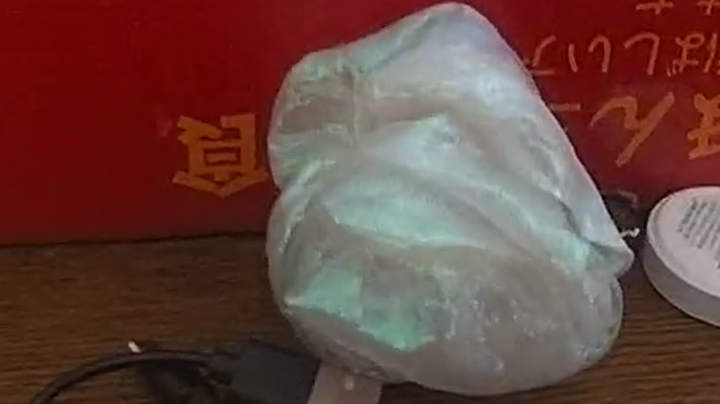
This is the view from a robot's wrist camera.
### To place the red cardboard box near (48, 93) at the crumpled iridescent bag near (439, 204), which direction across the image would it travel, left or right?
Right.

### Does the crumpled iridescent bag near (439, 204) measure narrower than 3.5 cm? Answer yes or no.
No.

### With respect to the image's vertical axis, is the crumpled iridescent bag near (439, 204) displaced down or up from the red cardboard box near (48, 93)?
Down.

